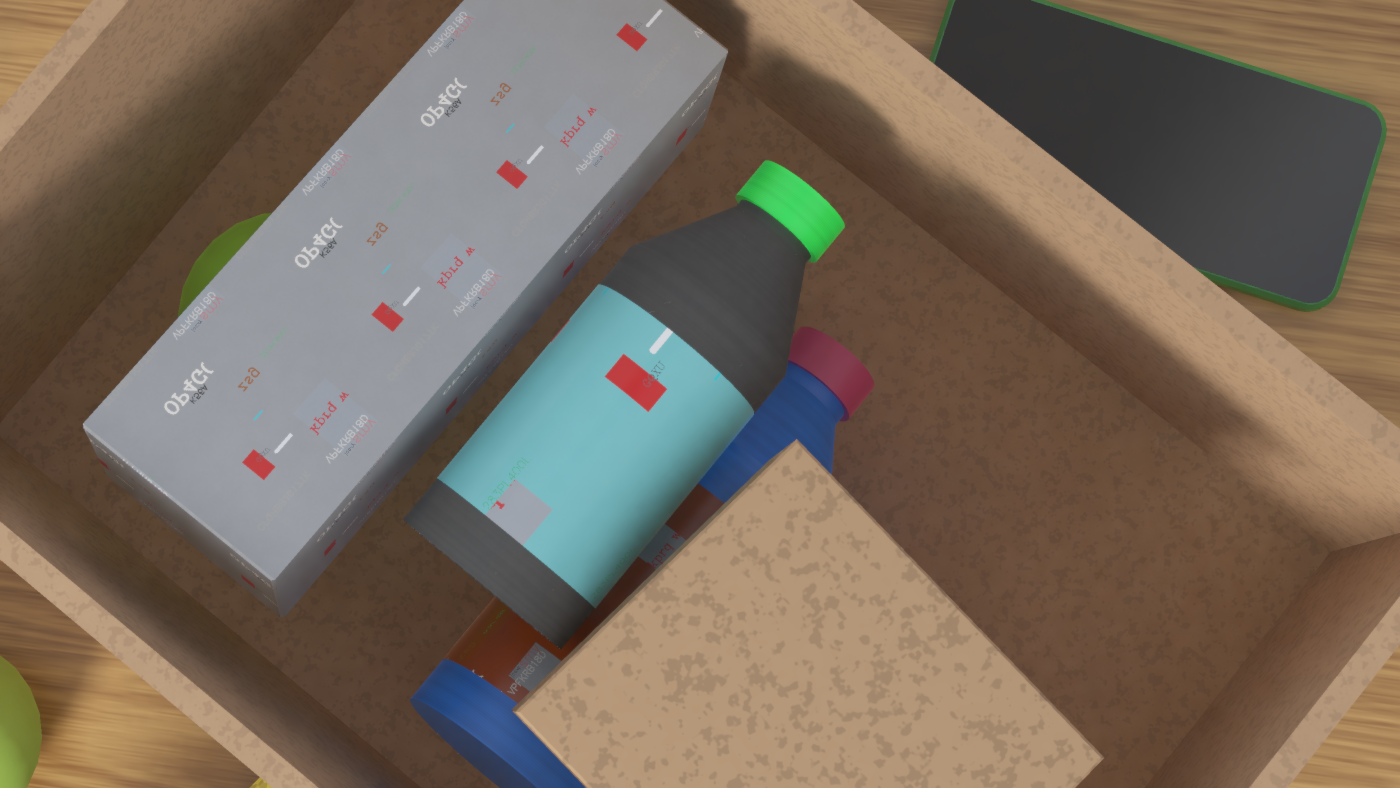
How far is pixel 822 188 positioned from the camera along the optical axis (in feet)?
2.927

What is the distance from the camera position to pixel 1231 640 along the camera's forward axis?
34.32 inches

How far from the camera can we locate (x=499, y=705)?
0.773 metres

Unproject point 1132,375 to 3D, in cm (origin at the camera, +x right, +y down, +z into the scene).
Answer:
(13.7, -0.6, 85.5)

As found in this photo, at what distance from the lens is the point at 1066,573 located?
87.6cm

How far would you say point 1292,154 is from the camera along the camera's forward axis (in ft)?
2.901

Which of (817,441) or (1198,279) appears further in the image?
(817,441)

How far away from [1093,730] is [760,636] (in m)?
0.199

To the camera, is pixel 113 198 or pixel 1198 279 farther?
pixel 113 198

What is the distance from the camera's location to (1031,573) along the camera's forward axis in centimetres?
87.6

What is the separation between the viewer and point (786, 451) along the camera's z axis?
717 millimetres

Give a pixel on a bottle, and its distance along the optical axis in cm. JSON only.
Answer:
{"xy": [629, 406], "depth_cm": 73.9}

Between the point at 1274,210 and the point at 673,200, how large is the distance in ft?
0.646

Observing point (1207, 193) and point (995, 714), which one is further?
point (1207, 193)

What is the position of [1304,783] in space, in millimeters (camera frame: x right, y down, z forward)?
(195, 125, 869)

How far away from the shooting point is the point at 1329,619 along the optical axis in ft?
2.560

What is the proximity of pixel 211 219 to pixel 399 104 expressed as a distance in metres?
0.150

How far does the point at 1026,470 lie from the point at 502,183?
0.215m
